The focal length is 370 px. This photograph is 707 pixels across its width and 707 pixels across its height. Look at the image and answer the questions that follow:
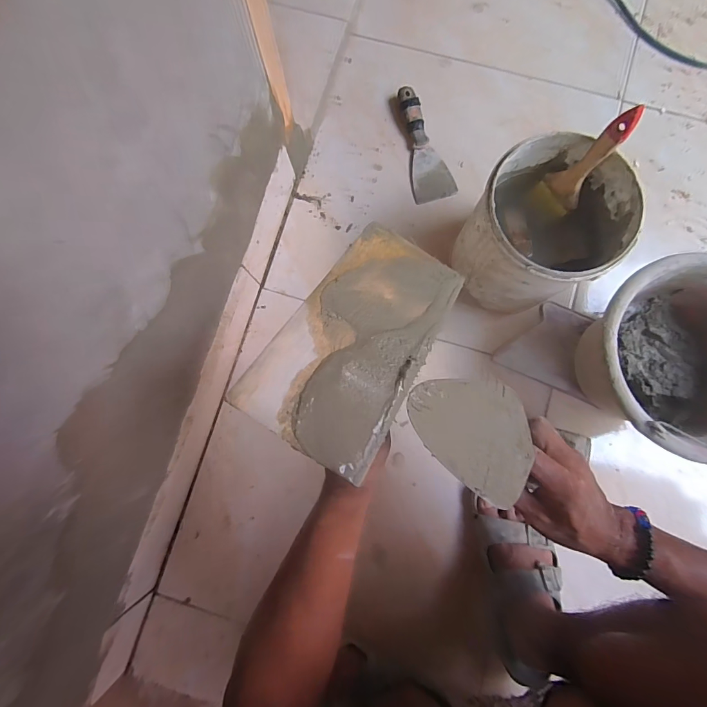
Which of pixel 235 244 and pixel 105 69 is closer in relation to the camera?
pixel 105 69

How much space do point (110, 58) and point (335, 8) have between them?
1.930 feet

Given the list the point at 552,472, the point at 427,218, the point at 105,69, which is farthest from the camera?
the point at 427,218

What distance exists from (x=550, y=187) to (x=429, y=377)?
31.4cm

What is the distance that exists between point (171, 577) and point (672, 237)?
3.129 ft

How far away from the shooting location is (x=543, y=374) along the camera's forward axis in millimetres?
595

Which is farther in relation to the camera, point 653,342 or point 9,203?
point 653,342

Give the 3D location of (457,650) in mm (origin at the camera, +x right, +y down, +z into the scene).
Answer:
(151, 430, 543)

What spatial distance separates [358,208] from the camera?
63.5 centimetres

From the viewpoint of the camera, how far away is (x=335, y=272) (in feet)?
0.837

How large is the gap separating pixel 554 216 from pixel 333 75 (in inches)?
17.74

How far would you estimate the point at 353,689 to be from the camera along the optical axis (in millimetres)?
483

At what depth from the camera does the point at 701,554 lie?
31.9cm

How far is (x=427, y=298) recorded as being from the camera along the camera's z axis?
263 mm

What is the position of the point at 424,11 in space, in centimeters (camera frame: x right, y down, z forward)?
(12.6, -60.3, 66.0)

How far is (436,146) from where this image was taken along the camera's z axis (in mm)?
641

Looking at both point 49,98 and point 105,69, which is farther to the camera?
point 105,69

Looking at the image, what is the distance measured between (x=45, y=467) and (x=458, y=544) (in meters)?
0.520

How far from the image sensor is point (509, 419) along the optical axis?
293mm

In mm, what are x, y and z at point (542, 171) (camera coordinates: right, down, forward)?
(256, -246, 506)

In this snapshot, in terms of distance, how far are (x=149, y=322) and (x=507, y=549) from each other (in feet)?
1.753

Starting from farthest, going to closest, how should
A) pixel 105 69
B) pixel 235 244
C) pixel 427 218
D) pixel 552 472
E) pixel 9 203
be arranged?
pixel 427 218 > pixel 235 244 > pixel 552 472 > pixel 105 69 > pixel 9 203

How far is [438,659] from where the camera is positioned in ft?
1.781
